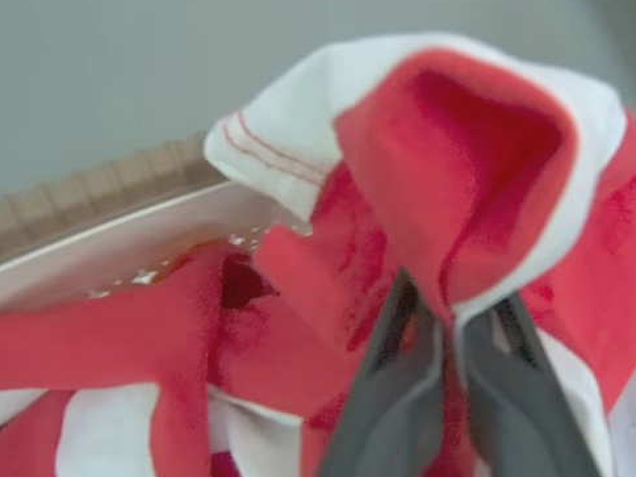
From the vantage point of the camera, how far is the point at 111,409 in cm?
17.2

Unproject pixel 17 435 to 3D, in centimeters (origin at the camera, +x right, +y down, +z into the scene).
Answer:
(-7.3, 4.9, 17.6)

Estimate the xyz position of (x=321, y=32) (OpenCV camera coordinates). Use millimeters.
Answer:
(3, -107, 335)

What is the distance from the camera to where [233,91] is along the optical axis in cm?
31.8

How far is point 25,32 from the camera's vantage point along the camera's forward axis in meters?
0.307

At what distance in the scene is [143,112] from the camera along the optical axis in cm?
30.8

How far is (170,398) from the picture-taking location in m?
0.175

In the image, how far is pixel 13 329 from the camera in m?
0.168

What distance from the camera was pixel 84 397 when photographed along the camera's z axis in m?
0.173

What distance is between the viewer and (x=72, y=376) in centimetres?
17.1

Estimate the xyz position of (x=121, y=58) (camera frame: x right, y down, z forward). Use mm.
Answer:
(-88, -83, 312)

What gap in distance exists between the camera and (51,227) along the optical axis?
0.149 m

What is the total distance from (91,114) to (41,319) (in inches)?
6.10
